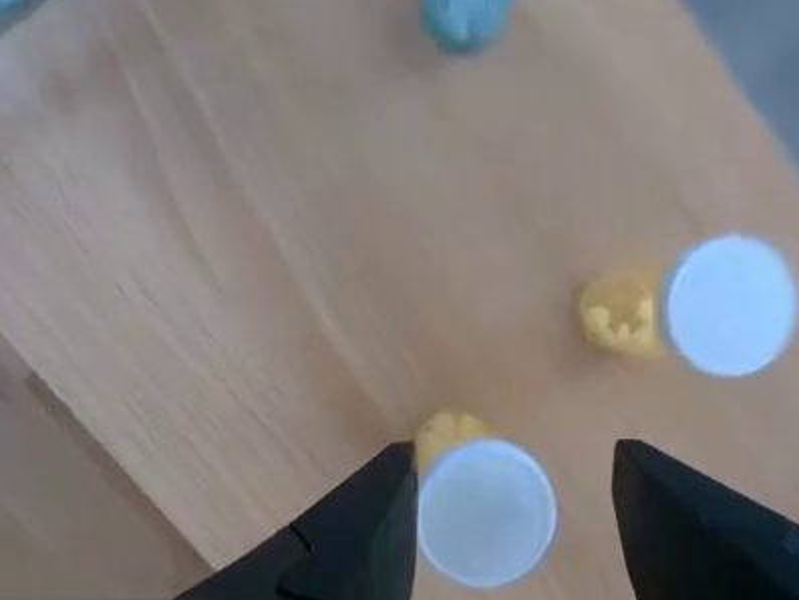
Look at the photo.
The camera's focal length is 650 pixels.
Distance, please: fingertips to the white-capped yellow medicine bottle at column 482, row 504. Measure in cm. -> Roughly 1.4 cm.
